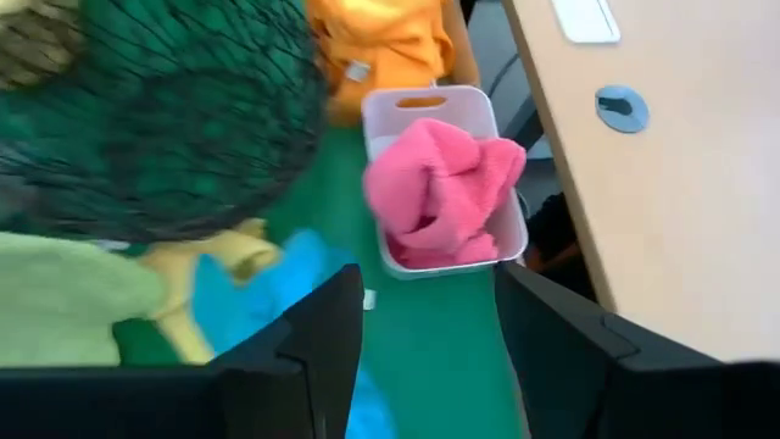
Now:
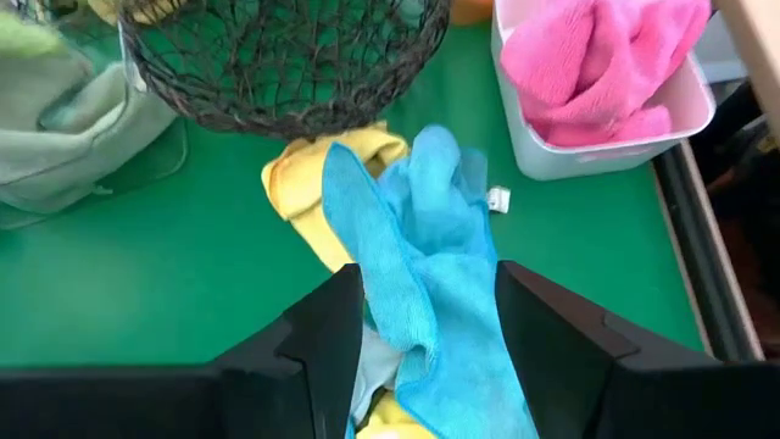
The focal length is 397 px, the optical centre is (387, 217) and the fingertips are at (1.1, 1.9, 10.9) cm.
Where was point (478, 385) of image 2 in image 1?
out of view
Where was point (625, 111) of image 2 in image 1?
[460, 239]
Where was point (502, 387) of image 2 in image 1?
out of view
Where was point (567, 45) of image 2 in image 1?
[410, 190]
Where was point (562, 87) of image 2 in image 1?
[408, 220]
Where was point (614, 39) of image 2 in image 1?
[446, 190]
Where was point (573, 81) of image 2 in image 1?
[416, 217]
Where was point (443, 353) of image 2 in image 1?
out of view
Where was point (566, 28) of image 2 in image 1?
[407, 177]
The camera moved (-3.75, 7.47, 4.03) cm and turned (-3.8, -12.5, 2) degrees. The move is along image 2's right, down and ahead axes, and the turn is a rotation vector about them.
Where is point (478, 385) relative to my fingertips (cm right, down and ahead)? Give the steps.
Same point in image 1: out of view, so can't triangulate
Depth ≈ 28.1 cm
Right of the camera = (x - centre x) × depth / focal length = (478 - 387) × 28.1 / 397 = 6.4 cm
Down from the camera = (y - centre y) × depth / focal length = (385 - 217) × 28.1 / 397 = 11.9 cm
From the fingertips = (right, down, depth) - fingertips = (6.4, 11.9, 28.1) - (1.1, 1.9, 10.9) = (5.3, 10.0, 17.2) cm
Between the fingers? no
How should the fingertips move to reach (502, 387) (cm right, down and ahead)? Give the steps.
Same point in image 1: out of view, so can't triangulate
Depth ≈ 28.3 cm
Right of the camera = (x - centre x) × depth / focal length = (502 - 387) × 28.3 / 397 = 8.2 cm
Down from the camera = (y - centre y) × depth / focal length = (387 - 217) × 28.3 / 397 = 12.1 cm
From the fingertips = (right, down, depth) - fingertips = (8.2, 12.1, 28.3) - (1.1, 1.9, 10.9) = (7.1, 10.2, 17.4) cm
Between the fingers? no
